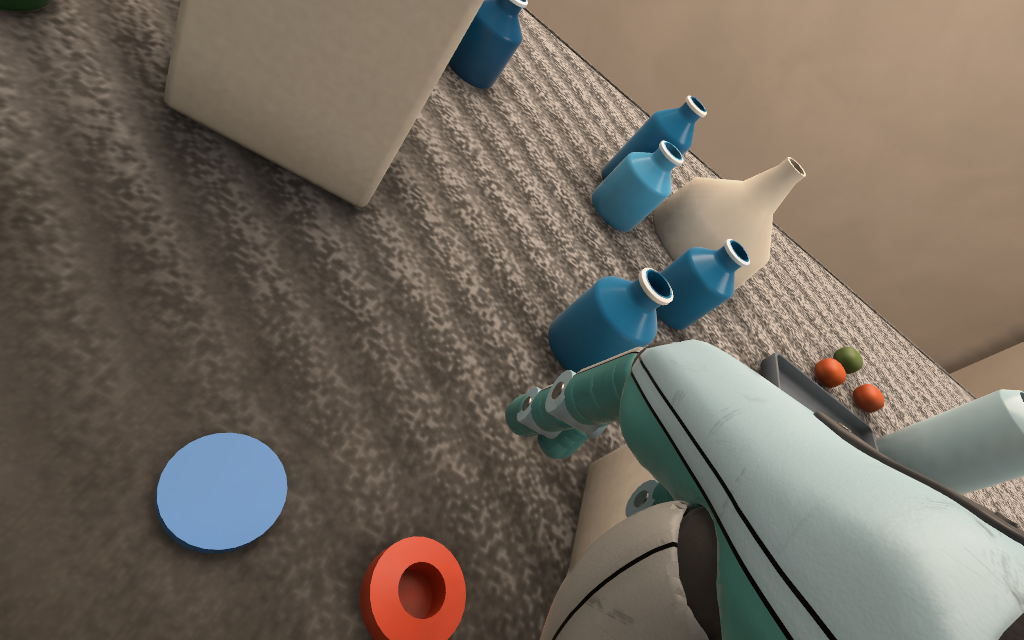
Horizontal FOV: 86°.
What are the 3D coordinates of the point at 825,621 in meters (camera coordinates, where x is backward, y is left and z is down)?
(-0.066, -0.037, 0.036)

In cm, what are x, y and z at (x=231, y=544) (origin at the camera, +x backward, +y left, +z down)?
(-19.0, 9.6, 7.7)

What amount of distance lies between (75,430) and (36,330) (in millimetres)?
41

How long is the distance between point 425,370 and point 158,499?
0.127 meters

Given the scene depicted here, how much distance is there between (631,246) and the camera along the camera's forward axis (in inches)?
18.82

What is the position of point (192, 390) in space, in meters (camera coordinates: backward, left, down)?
(-0.215, 0.123, 0.027)

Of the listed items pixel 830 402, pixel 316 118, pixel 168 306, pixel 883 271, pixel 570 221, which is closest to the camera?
pixel 168 306

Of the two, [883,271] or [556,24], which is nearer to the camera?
[556,24]

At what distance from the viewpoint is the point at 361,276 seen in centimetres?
29.2

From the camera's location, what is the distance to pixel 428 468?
254mm

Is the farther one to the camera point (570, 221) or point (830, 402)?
point (830, 402)

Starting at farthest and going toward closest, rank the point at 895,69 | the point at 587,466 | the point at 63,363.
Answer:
1. the point at 895,69
2. the point at 587,466
3. the point at 63,363

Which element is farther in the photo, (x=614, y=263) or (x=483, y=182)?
(x=614, y=263)

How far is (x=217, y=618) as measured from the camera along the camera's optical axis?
0.594 feet

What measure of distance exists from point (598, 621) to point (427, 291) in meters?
0.238

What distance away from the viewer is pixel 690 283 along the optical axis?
41.1 cm

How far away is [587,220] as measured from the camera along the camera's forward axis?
459mm

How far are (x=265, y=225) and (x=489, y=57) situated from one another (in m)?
0.263

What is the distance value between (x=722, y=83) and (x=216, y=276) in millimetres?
2007

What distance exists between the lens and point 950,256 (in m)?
2.062

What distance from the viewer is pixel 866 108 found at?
5.989ft

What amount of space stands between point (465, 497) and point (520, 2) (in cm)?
37.3

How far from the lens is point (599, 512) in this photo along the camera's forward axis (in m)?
0.270
